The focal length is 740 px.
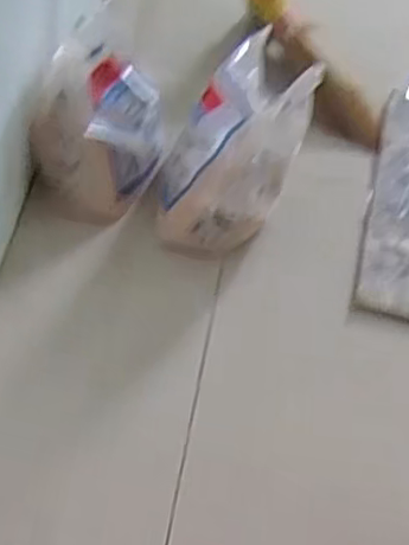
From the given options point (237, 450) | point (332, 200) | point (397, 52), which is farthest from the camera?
point (397, 52)

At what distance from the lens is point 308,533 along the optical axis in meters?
0.640

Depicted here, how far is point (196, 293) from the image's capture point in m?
0.779

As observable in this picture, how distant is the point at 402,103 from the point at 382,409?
19.92 inches

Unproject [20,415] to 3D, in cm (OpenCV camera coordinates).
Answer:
(-16.3, 12.7, 65.5)

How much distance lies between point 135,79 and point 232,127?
179mm

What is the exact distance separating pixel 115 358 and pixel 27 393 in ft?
0.299

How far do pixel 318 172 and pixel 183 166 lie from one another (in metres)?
0.209

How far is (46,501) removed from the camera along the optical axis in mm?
620

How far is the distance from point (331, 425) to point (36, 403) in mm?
279

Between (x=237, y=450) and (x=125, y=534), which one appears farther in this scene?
(x=237, y=450)

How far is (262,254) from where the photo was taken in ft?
2.692

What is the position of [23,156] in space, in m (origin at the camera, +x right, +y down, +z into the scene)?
(-0.183, -0.116, 0.754)

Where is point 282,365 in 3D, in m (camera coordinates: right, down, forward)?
(0.079, 0.094, 0.744)

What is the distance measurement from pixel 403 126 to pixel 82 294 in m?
0.532

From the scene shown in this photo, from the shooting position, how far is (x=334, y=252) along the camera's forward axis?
0.832 m

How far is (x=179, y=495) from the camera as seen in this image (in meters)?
0.638

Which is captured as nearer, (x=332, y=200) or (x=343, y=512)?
(x=343, y=512)

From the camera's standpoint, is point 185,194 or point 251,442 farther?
point 185,194

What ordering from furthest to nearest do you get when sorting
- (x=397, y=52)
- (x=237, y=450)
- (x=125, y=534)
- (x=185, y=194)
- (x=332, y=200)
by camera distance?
(x=397, y=52) > (x=332, y=200) > (x=185, y=194) > (x=237, y=450) > (x=125, y=534)

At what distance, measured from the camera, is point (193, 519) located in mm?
628

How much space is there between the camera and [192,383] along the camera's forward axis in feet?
2.342

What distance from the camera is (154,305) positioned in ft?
2.490
